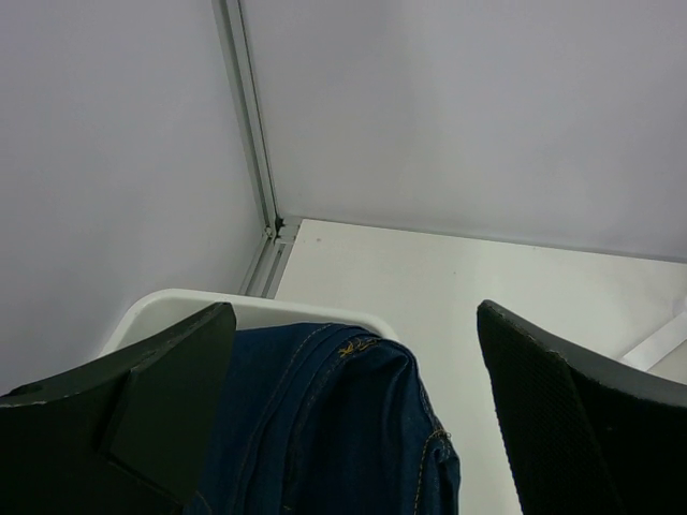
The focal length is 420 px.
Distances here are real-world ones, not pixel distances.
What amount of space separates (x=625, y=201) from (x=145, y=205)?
0.667 m

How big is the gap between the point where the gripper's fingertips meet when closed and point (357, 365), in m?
0.155

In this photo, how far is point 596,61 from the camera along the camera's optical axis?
0.506 meters

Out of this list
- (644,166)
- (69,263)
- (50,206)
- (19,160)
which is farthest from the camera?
(644,166)

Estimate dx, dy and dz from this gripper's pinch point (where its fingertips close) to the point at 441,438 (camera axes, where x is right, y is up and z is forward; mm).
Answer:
(57, -93, 111)

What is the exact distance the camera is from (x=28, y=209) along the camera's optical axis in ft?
0.976

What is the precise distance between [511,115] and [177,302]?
1.600ft

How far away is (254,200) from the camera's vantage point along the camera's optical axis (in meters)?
0.718

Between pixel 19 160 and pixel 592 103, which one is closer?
pixel 19 160

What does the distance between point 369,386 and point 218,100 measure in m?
0.430

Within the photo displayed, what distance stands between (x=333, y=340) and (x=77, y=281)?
0.229m

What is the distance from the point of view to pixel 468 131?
23.62 inches

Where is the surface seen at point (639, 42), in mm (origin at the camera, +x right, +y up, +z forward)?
(339, 252, 484)

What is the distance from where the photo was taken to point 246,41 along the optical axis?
550mm

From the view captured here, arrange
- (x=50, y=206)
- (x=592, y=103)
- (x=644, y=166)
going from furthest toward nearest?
(x=644, y=166)
(x=592, y=103)
(x=50, y=206)

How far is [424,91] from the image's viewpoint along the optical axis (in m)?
0.569

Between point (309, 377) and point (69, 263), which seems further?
point (69, 263)

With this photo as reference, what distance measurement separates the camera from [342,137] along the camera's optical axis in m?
0.641

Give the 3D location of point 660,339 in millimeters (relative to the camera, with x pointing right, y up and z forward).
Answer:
(422, -110, 561)

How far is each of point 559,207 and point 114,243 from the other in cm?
62.4

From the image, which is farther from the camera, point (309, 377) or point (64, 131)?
point (64, 131)

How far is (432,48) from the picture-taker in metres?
0.527

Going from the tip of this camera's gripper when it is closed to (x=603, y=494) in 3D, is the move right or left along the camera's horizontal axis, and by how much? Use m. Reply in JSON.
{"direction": "right", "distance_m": 0.044}

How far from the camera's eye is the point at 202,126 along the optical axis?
1.690 feet

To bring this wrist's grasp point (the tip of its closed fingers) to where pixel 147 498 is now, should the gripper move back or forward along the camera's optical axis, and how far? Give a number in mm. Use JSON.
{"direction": "back", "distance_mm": 59}

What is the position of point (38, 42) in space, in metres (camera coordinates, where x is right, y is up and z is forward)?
(-0.214, 0.149, 0.286)

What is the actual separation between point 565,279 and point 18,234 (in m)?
0.682
